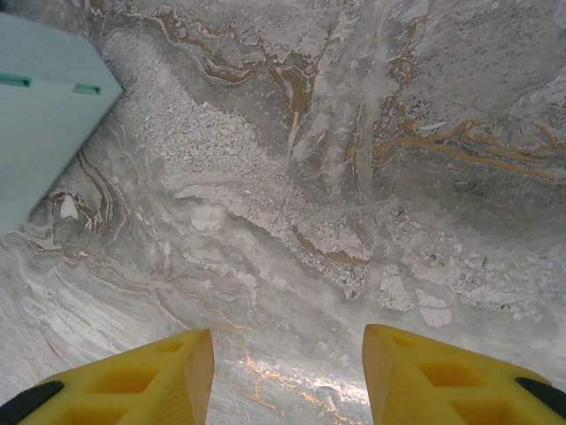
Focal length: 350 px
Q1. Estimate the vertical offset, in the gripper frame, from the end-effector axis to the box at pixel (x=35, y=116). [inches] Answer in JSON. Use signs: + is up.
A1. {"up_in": 1.6}

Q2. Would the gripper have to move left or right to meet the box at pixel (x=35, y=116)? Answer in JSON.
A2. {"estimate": "left"}

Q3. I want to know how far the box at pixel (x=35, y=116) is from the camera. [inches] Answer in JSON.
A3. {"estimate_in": 7.1}

